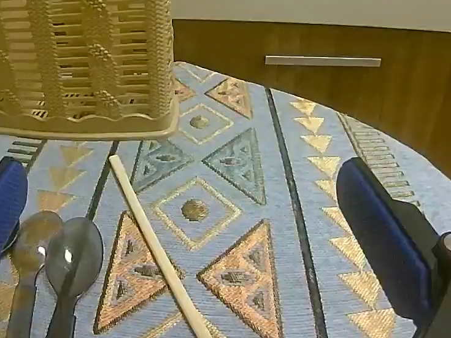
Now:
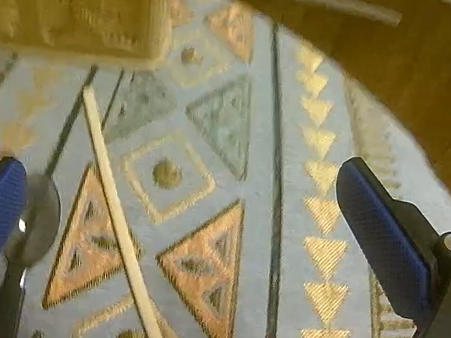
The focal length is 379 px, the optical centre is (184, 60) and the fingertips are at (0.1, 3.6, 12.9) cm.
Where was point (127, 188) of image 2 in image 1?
[160, 225]
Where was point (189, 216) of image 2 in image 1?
[220, 239]
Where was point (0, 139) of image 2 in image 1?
[38, 205]
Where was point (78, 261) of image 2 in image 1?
[124, 289]
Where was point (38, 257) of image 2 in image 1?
[85, 289]
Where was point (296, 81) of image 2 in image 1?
[295, 124]
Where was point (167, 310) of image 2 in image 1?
[215, 318]
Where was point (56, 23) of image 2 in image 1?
[78, 105]
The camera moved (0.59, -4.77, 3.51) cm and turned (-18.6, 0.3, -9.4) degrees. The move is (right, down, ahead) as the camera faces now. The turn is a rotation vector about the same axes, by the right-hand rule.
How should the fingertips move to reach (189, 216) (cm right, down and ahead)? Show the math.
Same point in image 1: (220, 239)
Lens distortion: noticeable, but triangulation still works here
Corrected for the turn = (220, 239) rotated by (18.6, -0.3, 9.4) degrees = (197, 108)
Shift in y = 108 − 216 = -108 px
Pixels from centre = 108 − 60 = 48 px
Depth = (focal length × move down − pixels from centre × move ahead) / shift = (379 × (-4.77) − 48 × 3.51) / (-108) = (-1807.83 − 168.48) / (-108) = -1976.31 / (-108) = 18.3 cm
Right of the camera ≈ 0.2 cm
Down from the camera ≈ 8.1 cm
Offset = (right, down, depth) − fingertips = (0.2, 8.1, 18.3) − (0.1, 3.6, 12.9) = (0.1, 4.5, 5.4) cm
Between the fingers? no
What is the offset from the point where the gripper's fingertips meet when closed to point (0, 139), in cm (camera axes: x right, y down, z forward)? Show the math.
Same point in image 1: (38, 205)
Lens distortion: noticeable, but triangulation still works here
Corrected for the turn = (38, 205) rotated by (18.6, -0.3, 9.4) degrees = (33, 52)
Shift in y = 52 − 139 = -87 px
Pixels from centre = 52 − 60 = -8 px
Depth = (focal length × move down − pixels from centre × move ahead) / shift = (379 × (-4.77) − (-8) × 3.51) / (-87) = (-1807.83 − (-28.08)) / (-87) = -1779.75 / (-87) = 20.5 cm
Right of the camera ≈ -11.1 cm
Down from the camera ≈ 4.8 cm
Offset = (right, down, depth) − fingertips = (-11.1, 4.8, 20.5) − (0.1, 3.6, 12.9) = (-11.2, 1.2, 7.6) cm
Between the fingers? no
